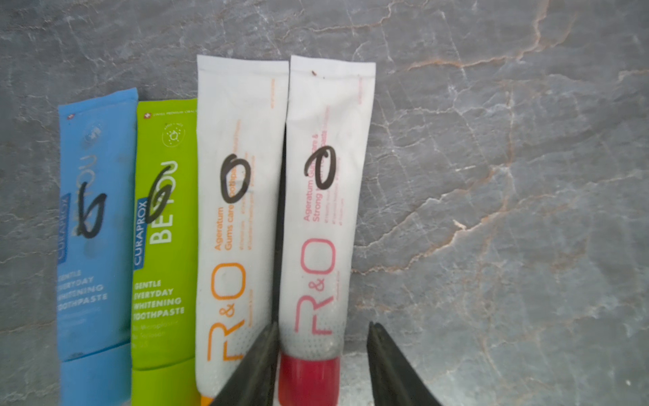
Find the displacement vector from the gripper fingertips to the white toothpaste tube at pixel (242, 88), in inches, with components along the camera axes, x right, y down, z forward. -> (-1.7, -4.3, 1.1)
